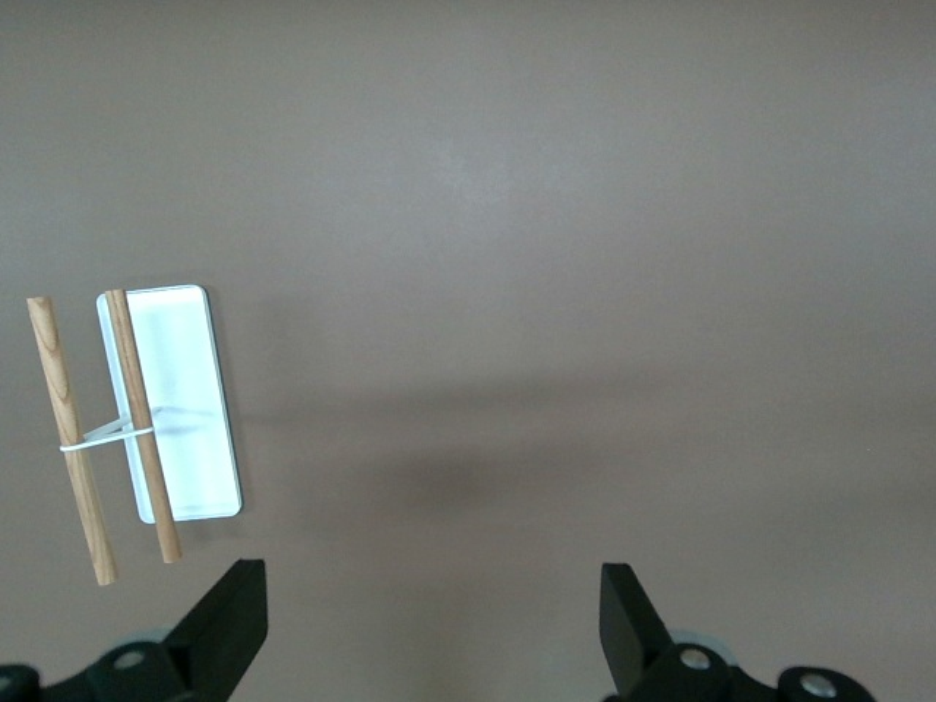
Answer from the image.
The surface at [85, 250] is 0 millimeters above the table.
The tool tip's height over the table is 407 millimeters.
